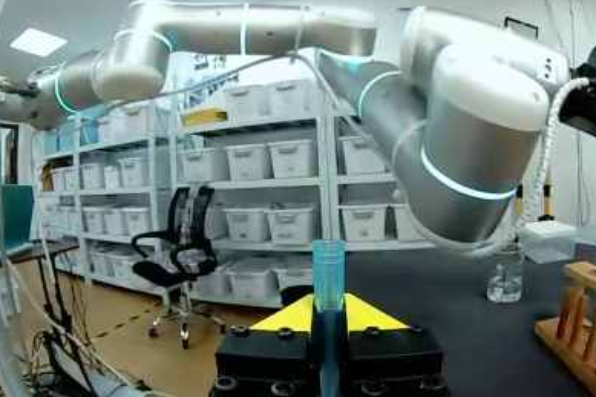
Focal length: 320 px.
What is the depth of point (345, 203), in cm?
224.4
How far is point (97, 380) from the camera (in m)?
0.713
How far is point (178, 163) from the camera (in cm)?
226.0
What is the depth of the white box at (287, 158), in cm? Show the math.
True size ≈ 29.0 cm
Edges: (271, 158), (316, 158)
Apparent size = 316 - 271 = 45 px
Depth = focal length · true size / apparent size = 320 · 29.0 / 45 = 206.2 cm
